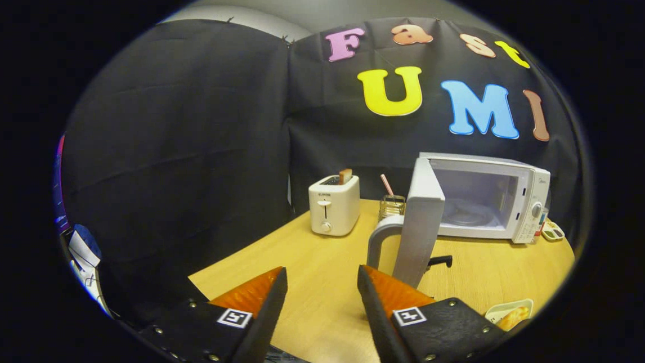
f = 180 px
Which is nearest the camera out of the surface at (296, 192) and the small cream-white toaster at (334, 205)?
small cream-white toaster at (334, 205)
Need depth of the surface at (330, 246) from the camera. Use m. Digits only.
0.462
Can you tell me whether the surface at (470, 240) or the surface at (437, 316) is closer to the camera?
surface at (437, 316)
the depth at the surface at (300, 225) in m? Digits only.
0.612
closest to cam between the surface at (169, 150) and the surface at (256, 297)?
surface at (256, 297)
Quick check: how far is the surface at (296, 192) from the surface at (437, 316) in m? Digits only.
1.069
